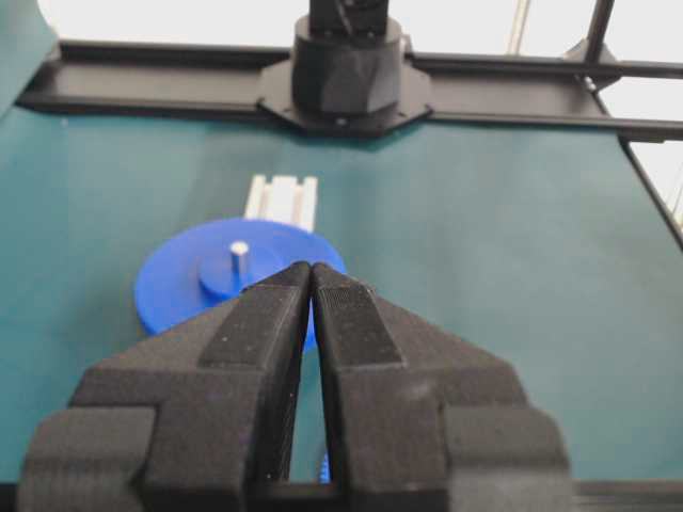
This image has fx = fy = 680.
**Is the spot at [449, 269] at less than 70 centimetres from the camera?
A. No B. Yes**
B. Yes

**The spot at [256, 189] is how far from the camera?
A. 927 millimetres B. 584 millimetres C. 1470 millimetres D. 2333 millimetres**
B. 584 millimetres

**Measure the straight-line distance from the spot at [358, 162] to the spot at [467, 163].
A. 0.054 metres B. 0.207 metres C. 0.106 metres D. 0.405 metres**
C. 0.106 metres

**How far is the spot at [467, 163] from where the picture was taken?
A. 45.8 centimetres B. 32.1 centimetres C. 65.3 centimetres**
C. 65.3 centimetres

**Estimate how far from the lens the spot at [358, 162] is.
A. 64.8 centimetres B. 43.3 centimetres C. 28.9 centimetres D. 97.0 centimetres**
A. 64.8 centimetres

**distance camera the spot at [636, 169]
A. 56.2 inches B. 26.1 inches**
B. 26.1 inches

